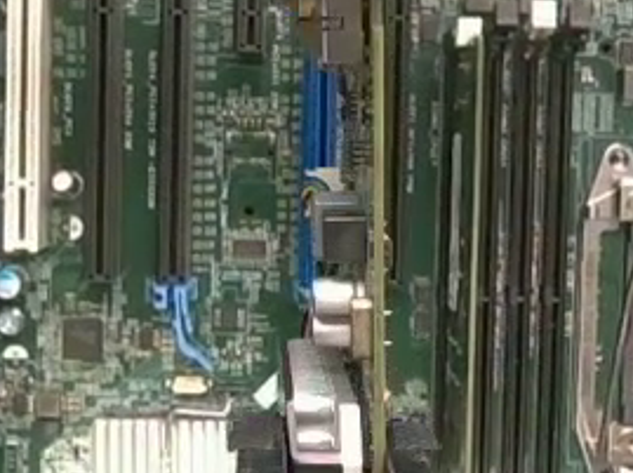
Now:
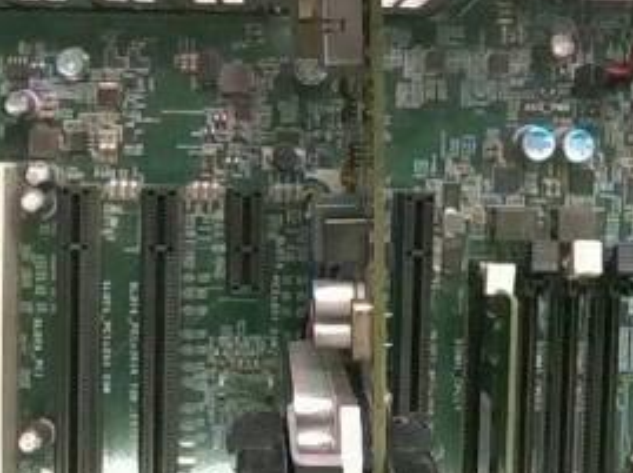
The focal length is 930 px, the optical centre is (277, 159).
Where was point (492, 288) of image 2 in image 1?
[463, 39]
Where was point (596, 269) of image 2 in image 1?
[552, 25]
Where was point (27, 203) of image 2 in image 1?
out of view
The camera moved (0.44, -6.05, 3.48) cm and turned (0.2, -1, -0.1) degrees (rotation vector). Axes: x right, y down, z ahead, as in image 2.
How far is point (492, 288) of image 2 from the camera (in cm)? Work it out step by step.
Same point in image 1: (463, 39)
Lens distortion: small
Without the rotation = (463, 39) rotated by (-0.2, 1, 0.1) degrees = (480, 42)
Parallax in y = 42 − 288 = -246 px
Pixels from centre = 42 − 159 = -117 px
Depth = (focal length × move down − pixels from centre × move ahead) ÷ parallax = (930 × (-6.05) − (-117) × 3.48) ÷ (-246) = (-5626.5 − (-407.16)) ÷ (-246) = -5219.34 ÷ (-246) = 21.2 cm
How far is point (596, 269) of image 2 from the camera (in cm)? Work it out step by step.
Same point in image 1: (552, 25)
Lens distortion: small
Without the rotation = (552, 25) rotated by (-0.2, 1, 0.1) degrees = (570, 28)
Parallax in y = 28 − 269 = -241 px
Pixels from centre = 28 − 159 = -131 px
Depth = (focal length × move down − pixels from centre × move ahead) ÷ parallax = (930 × (-6.05) − (-131) × 3.48) ÷ (-241) = (-5626.5 − (-455.88)) ÷ (-241) = -5170.62 ÷ (-241) = 21.5 cm
